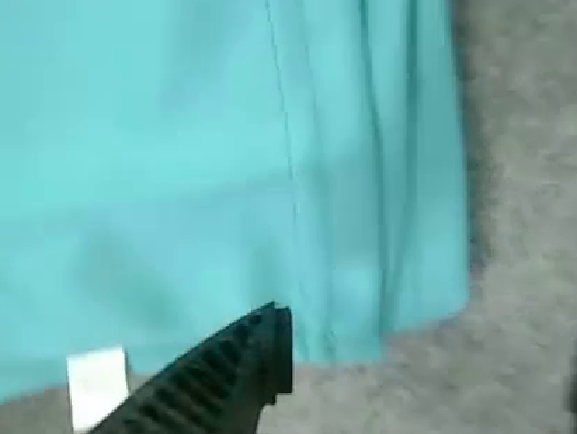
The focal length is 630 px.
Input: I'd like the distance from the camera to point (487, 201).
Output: Approximately 15.3 cm
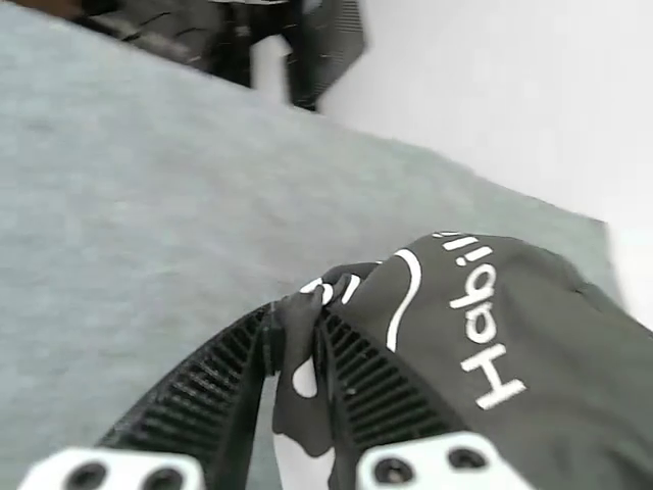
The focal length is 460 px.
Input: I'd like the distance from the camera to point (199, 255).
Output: Approximately 30.7 cm
